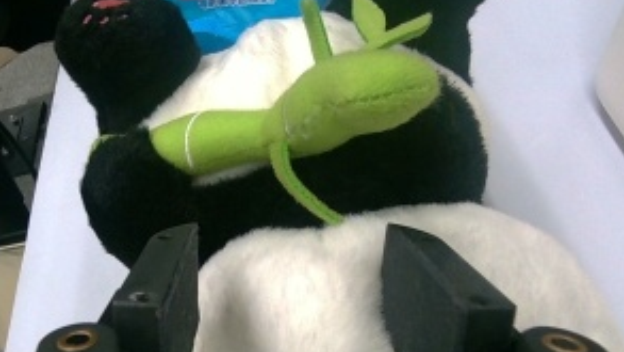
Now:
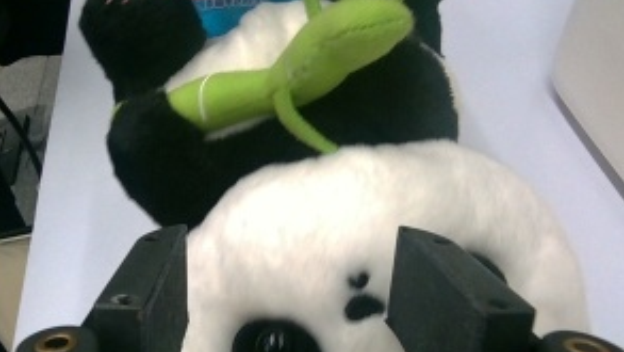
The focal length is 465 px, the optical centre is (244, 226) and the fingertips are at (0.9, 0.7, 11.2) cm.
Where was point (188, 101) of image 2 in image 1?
[173, 143]
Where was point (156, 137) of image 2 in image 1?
[134, 188]
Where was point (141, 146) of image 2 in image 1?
[117, 198]
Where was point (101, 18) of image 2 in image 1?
[76, 41]
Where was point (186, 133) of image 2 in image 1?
[170, 181]
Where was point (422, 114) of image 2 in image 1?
[442, 167]
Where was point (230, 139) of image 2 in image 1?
[221, 185]
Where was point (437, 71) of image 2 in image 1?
[465, 118]
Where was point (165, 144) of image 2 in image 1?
[144, 195]
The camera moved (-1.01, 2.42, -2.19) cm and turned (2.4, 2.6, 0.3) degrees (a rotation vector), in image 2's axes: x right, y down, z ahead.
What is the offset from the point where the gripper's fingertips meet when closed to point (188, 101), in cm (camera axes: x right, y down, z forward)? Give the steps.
Same point in image 1: (173, 143)
Lens distortion: small
With the camera's turn undone = (173, 143) rotated by (-2.4, -2.6, -0.3) degrees = (151, 163)
Disparity in y = 163 - 101 = 62 px
Pixels from centre = 163 - 226 = -63 px
Depth = (focal length * move down - pixels from centre * move ahead) / disparity = (465 * 2.42 - (-63) * (-2.19)) / 62 = (1125.3 - 137.97) / 62 = 987.33 / 62 = 15.9 cm
Right of the camera = (x - centre x) * depth / focal length = (188 - 244) * 15.9 / 465 = -1.9 cm
Down from the camera = (y - centre y) * depth / focal length = (101 - 226) * 15.9 / 465 = -4.3 cm
Offset = (right, down, depth) - fingertips = (-1.9, -4.3, 15.9) - (0.9, 0.7, 11.2) = (-2.8, -5.0, 4.7) cm
Between the fingers? no
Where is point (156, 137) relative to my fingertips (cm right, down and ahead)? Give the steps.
Same point in image 1: (134, 188)
Lens distortion: small
With the camera's turn undone = (134, 188) rotated by (-2.4, -2.6, -0.3) degrees = (112, 208)
Disparity in y = 208 - 137 = 71 px
Pixels from centre = 208 - 226 = -18 px
Depth = (focal length * move down - pixels from centre * move ahead) / disparity = (465 * 2.42 - (-18) * (-2.19)) / 71 = (1125.3 - 39.42) / 71 = 1085.88 / 71 = 15.3 cm
Right of the camera = (x - centre x) * depth / focal length = (156 - 244) * 15.3 / 465 = -2.9 cm
Down from the camera = (y - centre y) * depth / focal length = (137 - 226) * 15.3 / 465 = -2.9 cm
Offset = (right, down, depth) - fingertips = (-2.9, -2.9, 15.3) - (0.9, 0.7, 11.2) = (-3.8, -3.6, 4.1) cm
Between the fingers? no
